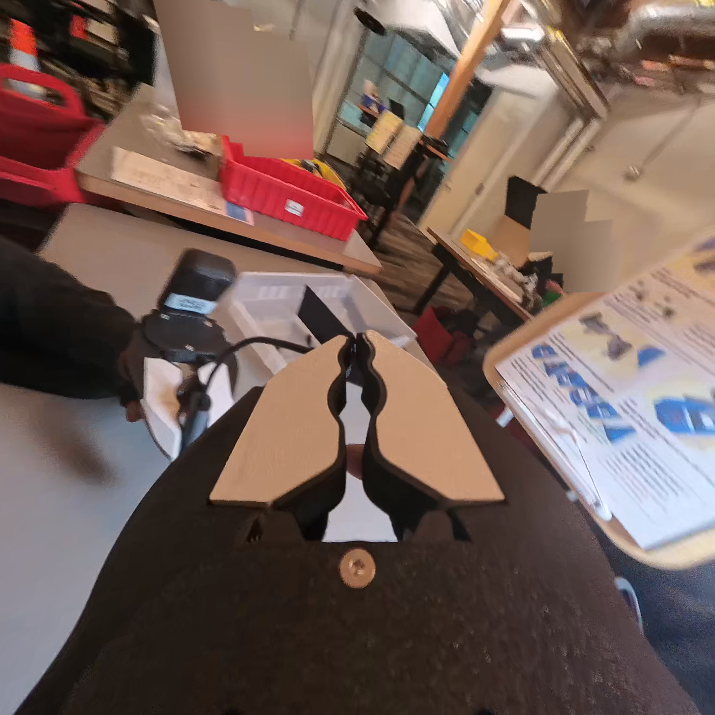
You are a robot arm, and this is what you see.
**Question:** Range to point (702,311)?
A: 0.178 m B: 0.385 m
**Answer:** B

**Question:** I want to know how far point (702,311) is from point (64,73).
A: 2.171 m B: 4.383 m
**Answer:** B

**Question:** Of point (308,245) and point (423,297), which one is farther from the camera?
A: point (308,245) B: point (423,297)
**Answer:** B

